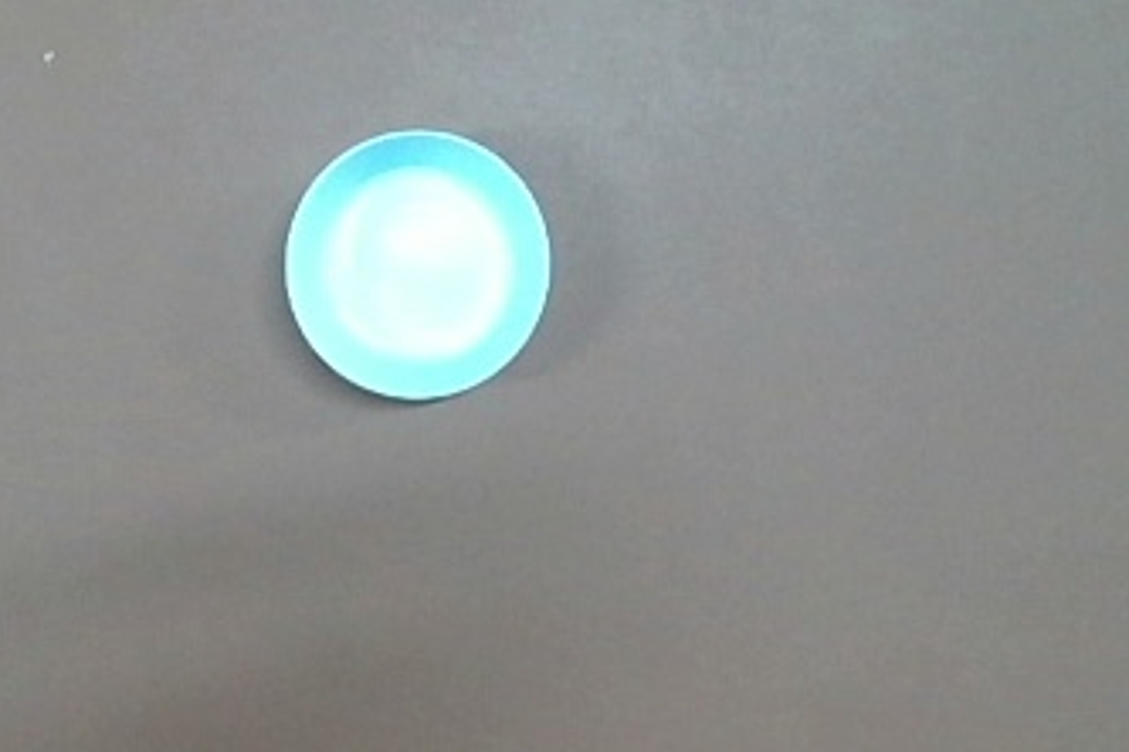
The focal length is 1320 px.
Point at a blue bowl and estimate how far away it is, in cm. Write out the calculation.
Pixel: (418, 242)
Edge pixels: (417, 130), (417, 398)
Size in pixels = 398 - 130 = 268 px
Real size ~ 12.3 cm
Depth = focal length * real size / size in pixels = 1320 * 12.3 / 268 = 60.6 cm
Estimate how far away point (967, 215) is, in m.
0.617
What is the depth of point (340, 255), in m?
0.623
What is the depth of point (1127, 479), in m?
0.639
